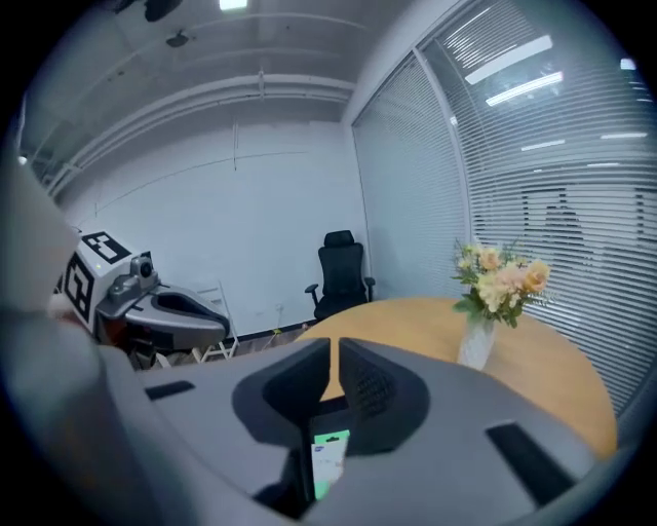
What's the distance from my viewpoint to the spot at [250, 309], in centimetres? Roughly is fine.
The depth is 161 centimetres.
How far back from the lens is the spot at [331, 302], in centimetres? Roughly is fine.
Around 152 centimetres.
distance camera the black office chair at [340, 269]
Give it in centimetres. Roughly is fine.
Roughly 167 centimetres from the viewpoint.
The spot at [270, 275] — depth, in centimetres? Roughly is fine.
162 centimetres, roughly.
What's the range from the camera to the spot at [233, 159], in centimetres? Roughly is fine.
Maybe 131 centimetres.
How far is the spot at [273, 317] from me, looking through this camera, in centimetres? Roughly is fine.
169 centimetres.
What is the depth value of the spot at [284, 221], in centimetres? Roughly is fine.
It's 157 centimetres away.
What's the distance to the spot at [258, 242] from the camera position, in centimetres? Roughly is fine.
Around 153 centimetres.
